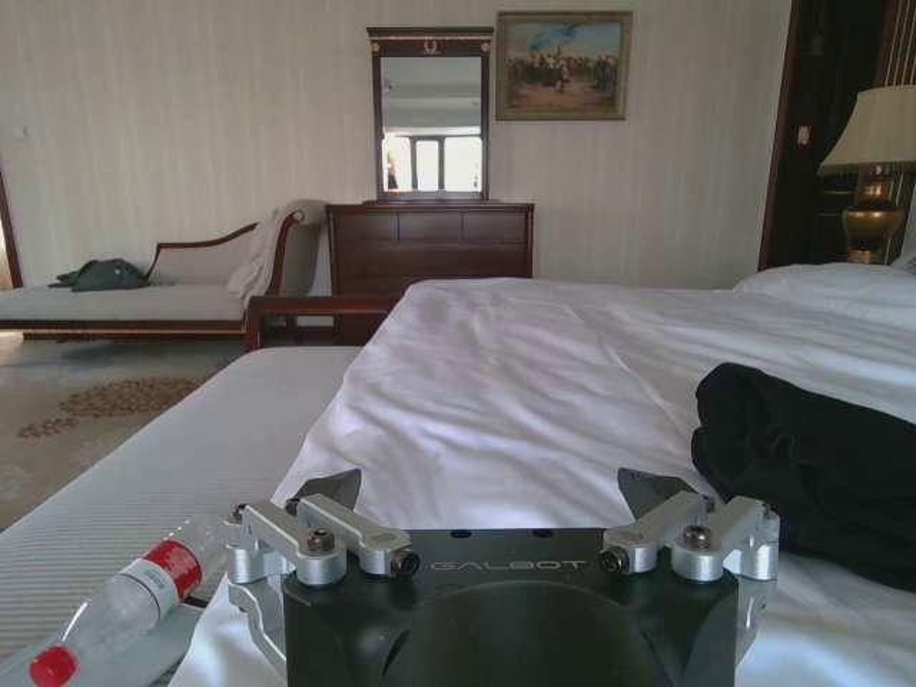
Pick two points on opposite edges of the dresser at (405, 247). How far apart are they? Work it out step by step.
True size ≈ 113.4 cm
Opposite edges: (331, 249), (532, 245)
Size in pixels = √((532 - 331)² + (249 - 245)²) = 201 px
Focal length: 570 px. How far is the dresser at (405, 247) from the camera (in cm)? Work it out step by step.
Depth = focal length × true size / size in pixels = 570 × 113.4 / 201 = 321.6 cm
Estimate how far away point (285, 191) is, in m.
3.558
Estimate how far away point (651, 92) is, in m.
3.451
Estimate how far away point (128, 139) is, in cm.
347.1
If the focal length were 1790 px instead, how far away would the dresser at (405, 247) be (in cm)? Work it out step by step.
Depth = focal length × true size / size in pixels = 1790 × 113.4 / 201 = 1009.9 cm
